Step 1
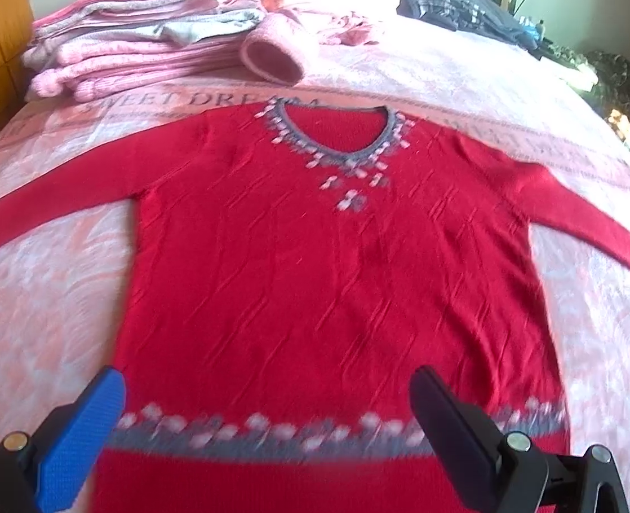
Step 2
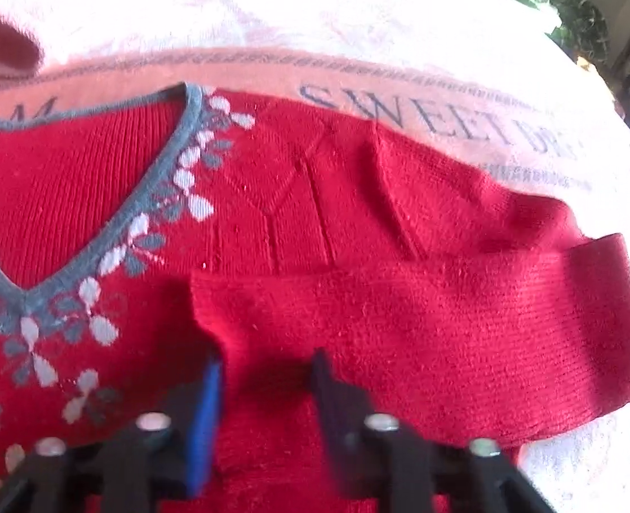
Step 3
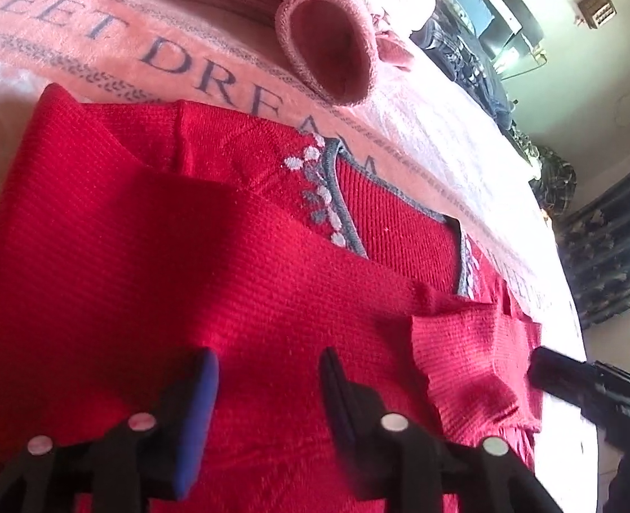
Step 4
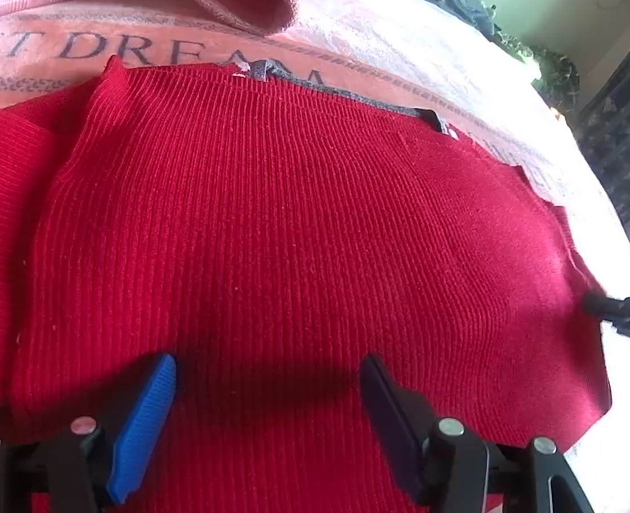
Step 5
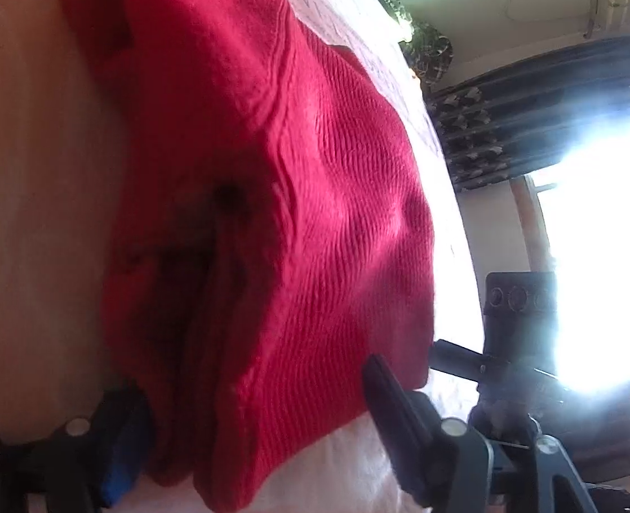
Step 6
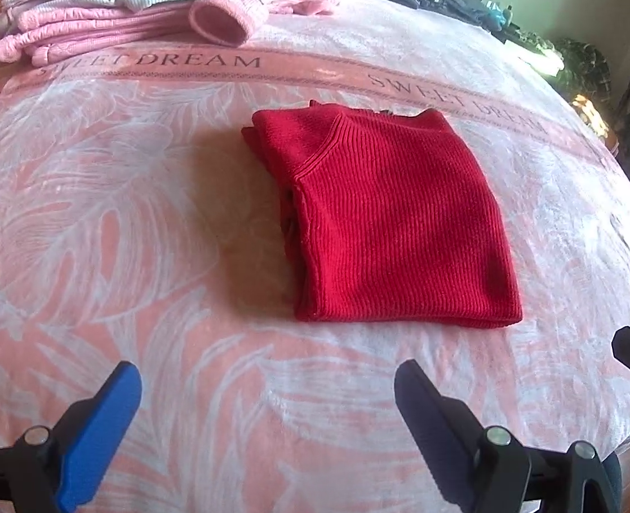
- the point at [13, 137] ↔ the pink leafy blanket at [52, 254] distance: 242 mm
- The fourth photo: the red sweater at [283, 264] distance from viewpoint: 134 mm
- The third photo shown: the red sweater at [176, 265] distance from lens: 122 mm
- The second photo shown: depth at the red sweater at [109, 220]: 137 mm
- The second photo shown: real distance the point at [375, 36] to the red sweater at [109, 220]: 307 mm
